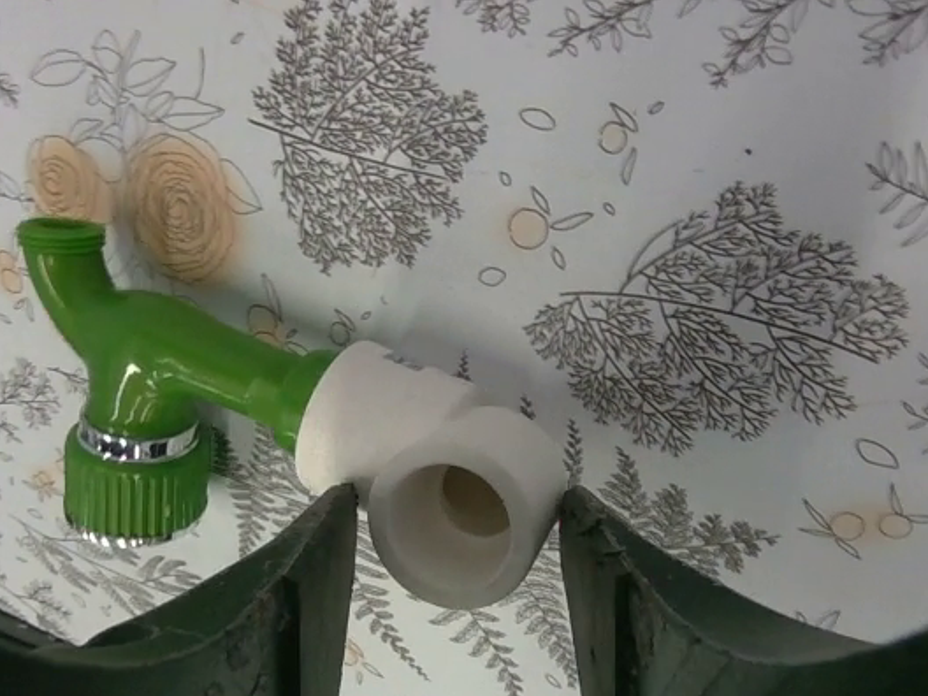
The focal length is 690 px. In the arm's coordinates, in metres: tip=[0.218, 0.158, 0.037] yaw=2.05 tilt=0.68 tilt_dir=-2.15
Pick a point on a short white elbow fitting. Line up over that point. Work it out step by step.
Short white elbow fitting: pixel (436, 471)
Going straight down, the gripper lands at: (462, 499)
Offset right in the picture ≈ -0.005 m
Offset up in the picture ≈ 0.007 m
Picture right, in the arm's axes = (cos(yaw), sin(yaw)) = (cos(2.05), sin(2.05)) = (-0.461, 0.887)
Picture up, in the arm's axes = (-sin(yaw), cos(yaw)) = (-0.887, -0.461)
Move = offset right × picture right + offset up × picture up = -0.005 × (-0.461, 0.887) + 0.007 × (-0.887, -0.461) = (-0.004, -0.008) m
Target = tip + move = (0.218, 0.158) + (-0.004, -0.008) = (0.214, 0.150) m
Distance to move = √((-0.004)² + (-0.008)²) = 0.009 m
Lined up before the move (within 0.02 m)? 0.009 < 0.02, so yes
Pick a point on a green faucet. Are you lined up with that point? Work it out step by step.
Green faucet: pixel (155, 377)
Going straight down, the gripper lands at: (462, 499)
Offset right in the picture ≈ -0.078 m
Offset up in the picture ≈ 0.023 m
Picture right, in the arm's axes = (cos(yaw), sin(yaw)) = (cos(2.05), sin(2.05)) = (-0.461, 0.887)
Picture up, in the arm's axes = (-sin(yaw), cos(yaw)) = (-0.887, -0.461)
Move = offset right × picture right + offset up × picture up = -0.078 × (-0.461, 0.887) + 0.023 × (-0.887, -0.461) = (0.016, -0.080) m
Target = tip + move = (0.218, 0.158) + (0.016, -0.080) = (0.234, 0.078) m
Distance to move = √(0.016² + (-0.080)²) = 0.082 m
Lined up (within 0.02 m)? 0.082 ≥ 0.02, so no
